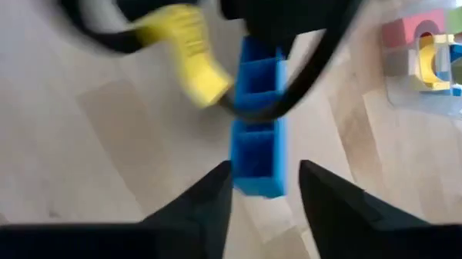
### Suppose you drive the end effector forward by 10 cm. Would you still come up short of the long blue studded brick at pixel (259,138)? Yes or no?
no

